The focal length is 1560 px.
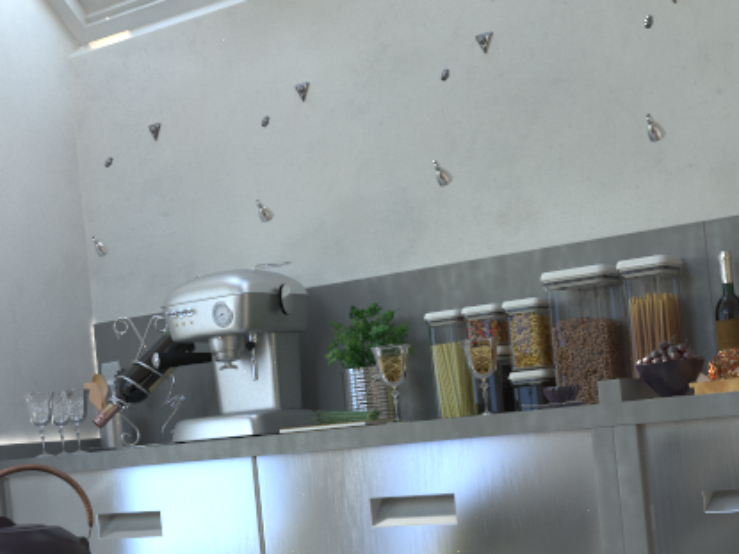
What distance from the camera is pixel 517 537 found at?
3585mm

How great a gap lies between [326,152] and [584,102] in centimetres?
81

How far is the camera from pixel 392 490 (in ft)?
12.4

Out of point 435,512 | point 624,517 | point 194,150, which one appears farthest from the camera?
point 194,150

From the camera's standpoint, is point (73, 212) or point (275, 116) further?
point (73, 212)

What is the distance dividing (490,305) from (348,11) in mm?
1014

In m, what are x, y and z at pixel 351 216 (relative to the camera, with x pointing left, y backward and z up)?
(0.05, -4.54, 0.17)

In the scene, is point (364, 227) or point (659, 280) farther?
point (364, 227)

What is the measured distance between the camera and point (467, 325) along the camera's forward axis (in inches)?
163

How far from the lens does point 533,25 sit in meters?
4.23

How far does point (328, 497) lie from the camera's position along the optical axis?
3883mm

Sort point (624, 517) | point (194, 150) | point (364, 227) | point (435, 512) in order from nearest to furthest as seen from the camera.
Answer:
1. point (624, 517)
2. point (435, 512)
3. point (364, 227)
4. point (194, 150)

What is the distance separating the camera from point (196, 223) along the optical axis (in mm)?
4859

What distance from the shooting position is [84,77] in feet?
16.9

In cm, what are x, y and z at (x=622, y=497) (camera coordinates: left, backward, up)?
(-54, -342, -48)

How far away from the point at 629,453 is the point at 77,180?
2391mm

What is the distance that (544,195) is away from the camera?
4.20 m

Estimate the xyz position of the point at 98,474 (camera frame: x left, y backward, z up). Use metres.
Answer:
(0.77, -4.32, -0.56)

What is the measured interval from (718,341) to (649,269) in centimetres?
24

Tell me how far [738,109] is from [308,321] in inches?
53.5

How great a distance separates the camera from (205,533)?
13.5ft

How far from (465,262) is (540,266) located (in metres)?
0.22
